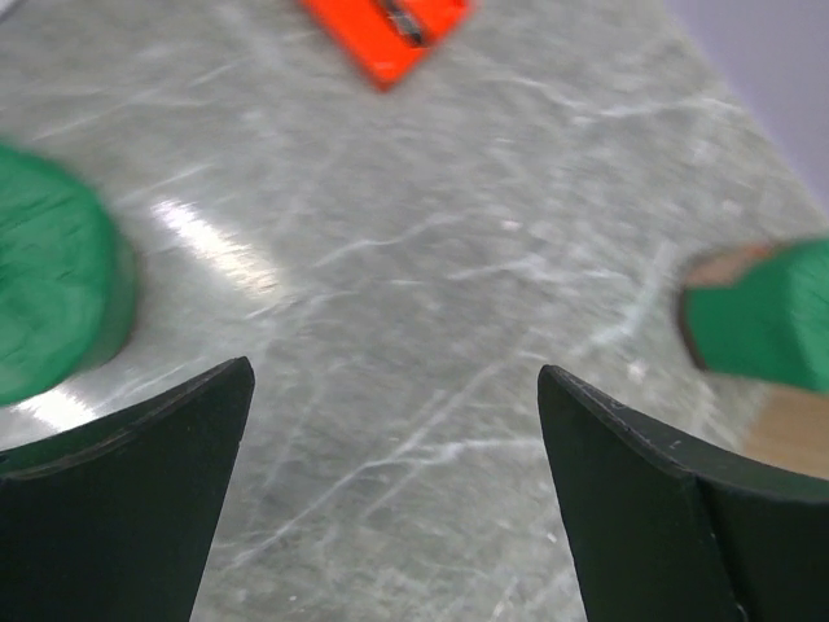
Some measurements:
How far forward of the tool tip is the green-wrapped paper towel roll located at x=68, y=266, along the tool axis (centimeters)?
Roughly 6.3 centimeters ahead of the tips.
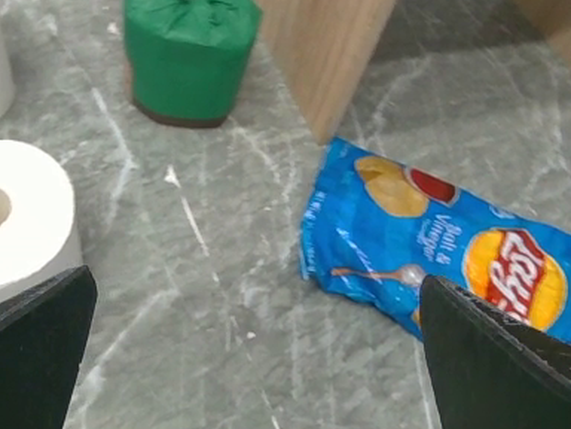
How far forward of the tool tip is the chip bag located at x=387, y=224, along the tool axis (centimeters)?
Roughly 23.1 centimeters ahead of the tips.
